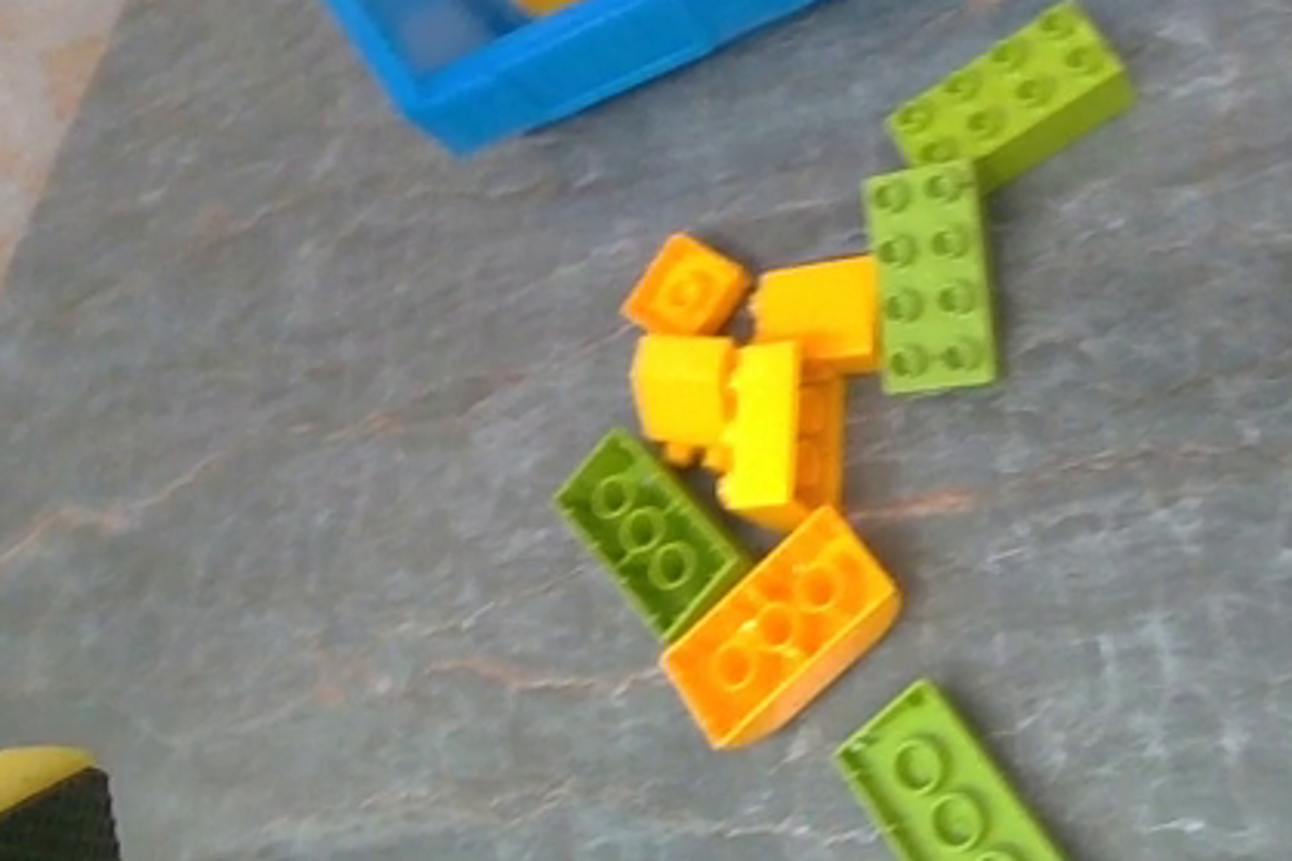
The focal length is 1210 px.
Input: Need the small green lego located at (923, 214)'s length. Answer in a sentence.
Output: The physical length of the small green lego located at (923, 214) comes to roughly 6.4 centimeters.
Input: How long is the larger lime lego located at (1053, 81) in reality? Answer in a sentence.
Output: Taking its longest dimension, the larger lime lego located at (1053, 81) measures about 5.9 centimeters.
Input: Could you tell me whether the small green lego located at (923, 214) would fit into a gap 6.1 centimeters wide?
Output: yep
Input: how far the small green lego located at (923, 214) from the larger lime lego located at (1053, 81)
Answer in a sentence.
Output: As the crow flies, the small green lego located at (923, 214) to the larger lime lego located at (1053, 81) is 5.3 centimeters.
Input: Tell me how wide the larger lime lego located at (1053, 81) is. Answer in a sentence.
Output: The real-world width of the larger lime lego located at (1053, 81) is close to 3.6 centimeters.
